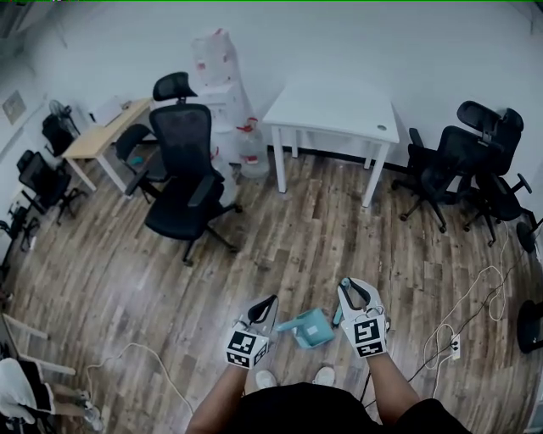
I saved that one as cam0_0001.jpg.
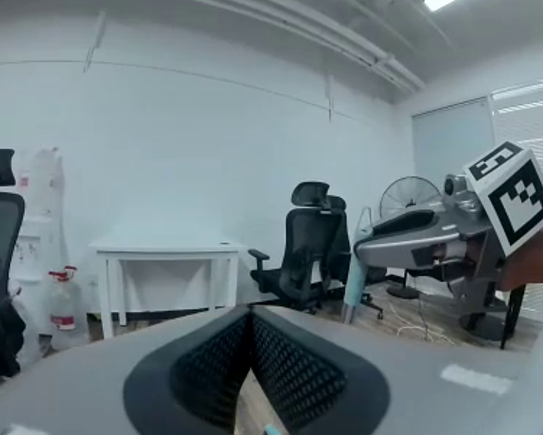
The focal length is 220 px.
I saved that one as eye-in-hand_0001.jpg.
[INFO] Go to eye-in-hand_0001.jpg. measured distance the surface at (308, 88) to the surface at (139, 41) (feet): 5.3
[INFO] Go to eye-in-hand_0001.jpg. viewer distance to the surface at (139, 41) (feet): 4.1
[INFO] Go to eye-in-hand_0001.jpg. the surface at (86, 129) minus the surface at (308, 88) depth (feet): -2.8
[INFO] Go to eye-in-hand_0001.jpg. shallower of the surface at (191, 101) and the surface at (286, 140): surface at (191, 101)
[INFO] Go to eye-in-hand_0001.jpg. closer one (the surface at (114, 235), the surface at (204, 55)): surface at (114, 235)
